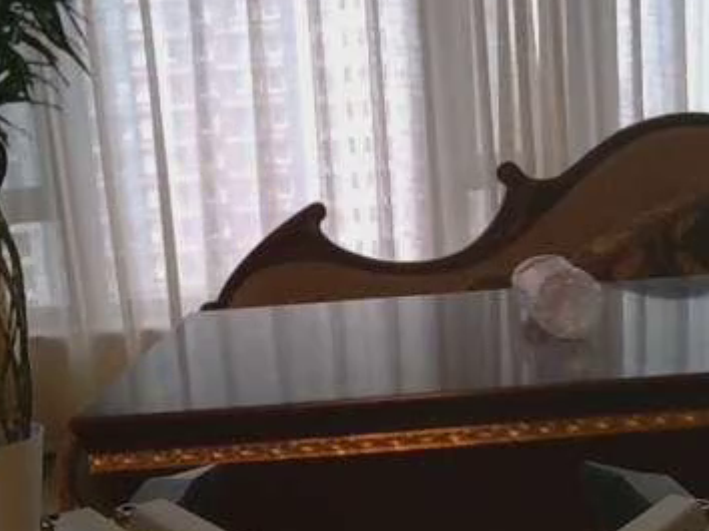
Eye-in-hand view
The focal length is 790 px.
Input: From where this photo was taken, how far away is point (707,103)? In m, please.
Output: 2.79
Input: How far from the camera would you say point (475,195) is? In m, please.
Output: 2.81
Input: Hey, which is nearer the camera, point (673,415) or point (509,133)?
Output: point (673,415)
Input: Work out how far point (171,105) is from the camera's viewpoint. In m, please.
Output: 2.73
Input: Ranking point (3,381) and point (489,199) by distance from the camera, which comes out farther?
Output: point (489,199)
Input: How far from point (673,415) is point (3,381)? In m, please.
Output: 2.07
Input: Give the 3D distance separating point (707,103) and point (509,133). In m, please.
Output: 0.71
